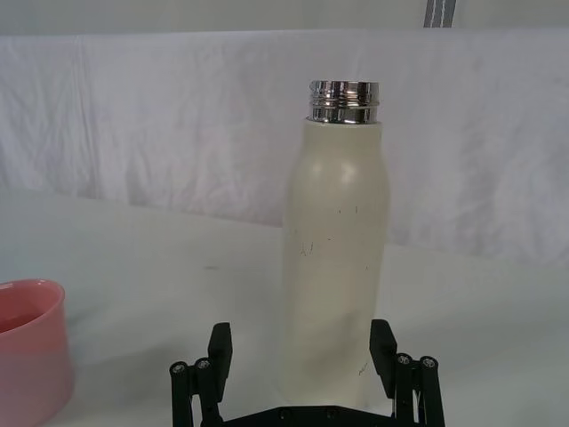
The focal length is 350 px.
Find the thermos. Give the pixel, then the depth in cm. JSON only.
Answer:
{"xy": [337, 241], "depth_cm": 18.9}

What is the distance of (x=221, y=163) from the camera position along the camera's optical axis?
652mm

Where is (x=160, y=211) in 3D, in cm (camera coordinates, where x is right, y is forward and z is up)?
(-24.4, 67.4, 1.5)

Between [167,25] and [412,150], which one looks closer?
[412,150]

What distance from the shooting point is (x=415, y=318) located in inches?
14.45

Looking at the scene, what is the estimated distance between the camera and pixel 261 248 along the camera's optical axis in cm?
52.2

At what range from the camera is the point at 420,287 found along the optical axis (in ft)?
1.403

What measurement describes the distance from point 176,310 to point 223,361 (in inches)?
9.44

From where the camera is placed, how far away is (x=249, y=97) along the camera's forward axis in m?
0.597

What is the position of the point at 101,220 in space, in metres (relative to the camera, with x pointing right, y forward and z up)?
(-0.332, 0.624, -0.002)

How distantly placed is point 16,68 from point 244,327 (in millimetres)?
760

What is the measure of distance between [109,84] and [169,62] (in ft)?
0.455

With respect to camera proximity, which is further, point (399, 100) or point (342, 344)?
point (399, 100)

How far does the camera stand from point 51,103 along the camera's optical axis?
719 mm

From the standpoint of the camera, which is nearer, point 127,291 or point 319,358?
point 319,358

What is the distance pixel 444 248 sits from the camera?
58.5 cm

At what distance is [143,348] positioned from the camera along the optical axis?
0.314m

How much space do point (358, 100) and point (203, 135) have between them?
0.513 metres
